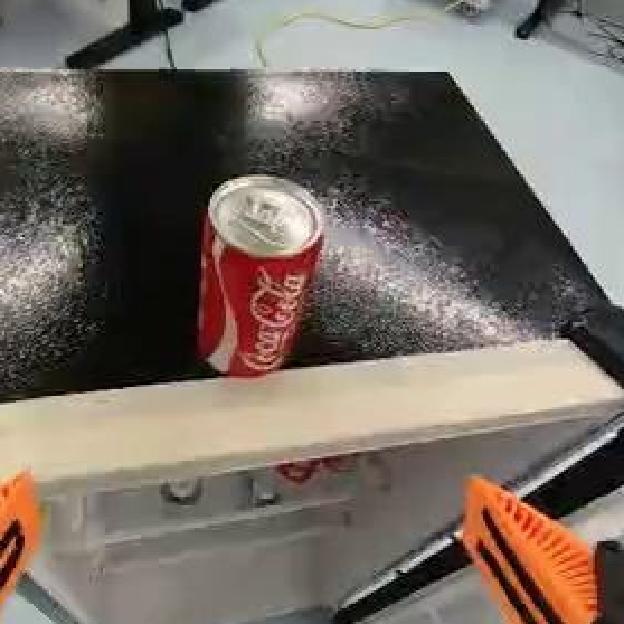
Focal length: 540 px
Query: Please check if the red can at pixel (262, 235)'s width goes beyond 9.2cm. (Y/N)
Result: N
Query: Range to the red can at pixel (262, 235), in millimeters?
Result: Close to 248mm.
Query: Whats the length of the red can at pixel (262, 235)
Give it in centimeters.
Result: I make the red can at pixel (262, 235) about 11.0cm.
